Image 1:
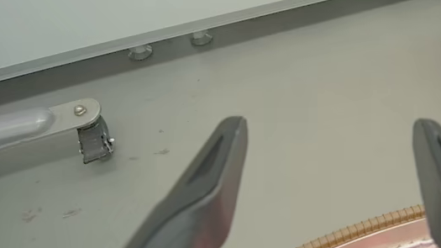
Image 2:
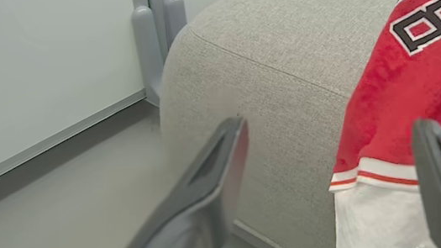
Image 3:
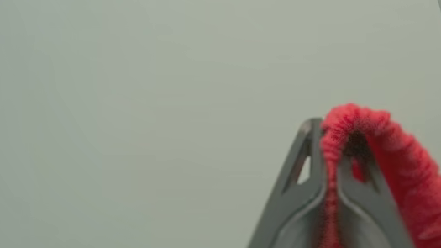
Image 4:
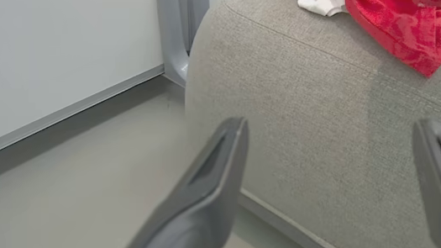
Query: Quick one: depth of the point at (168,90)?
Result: Around 86.5 centimeters
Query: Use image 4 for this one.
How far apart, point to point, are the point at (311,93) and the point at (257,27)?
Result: Around 9.6 centimeters
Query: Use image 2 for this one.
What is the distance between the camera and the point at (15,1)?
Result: Around 59.4 centimeters
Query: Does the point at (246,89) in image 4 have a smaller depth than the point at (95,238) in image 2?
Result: Yes
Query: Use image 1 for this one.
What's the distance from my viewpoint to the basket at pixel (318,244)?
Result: Around 32.4 centimeters
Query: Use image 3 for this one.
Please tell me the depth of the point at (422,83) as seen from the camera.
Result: Around 63.9 centimeters
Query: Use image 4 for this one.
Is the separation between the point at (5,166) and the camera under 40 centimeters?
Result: No
